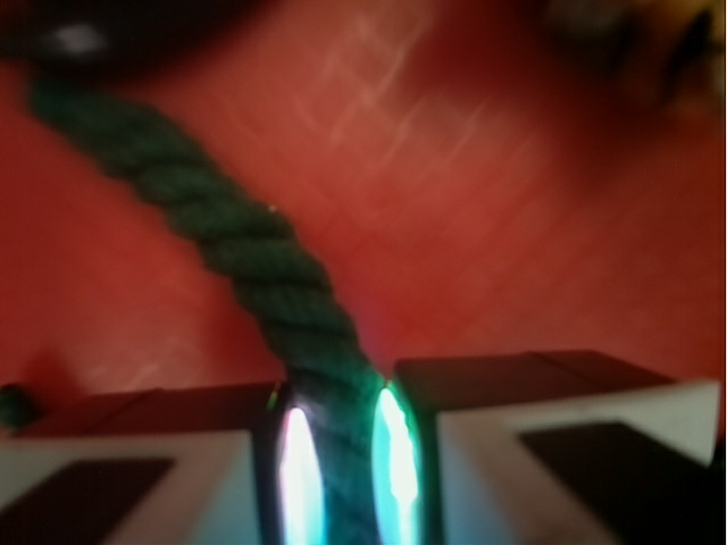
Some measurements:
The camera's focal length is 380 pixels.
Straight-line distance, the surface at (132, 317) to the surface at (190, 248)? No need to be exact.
18 mm.
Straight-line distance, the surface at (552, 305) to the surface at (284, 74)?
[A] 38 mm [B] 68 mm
[B] 68 mm
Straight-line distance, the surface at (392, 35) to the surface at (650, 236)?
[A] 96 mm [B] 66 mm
[B] 66 mm
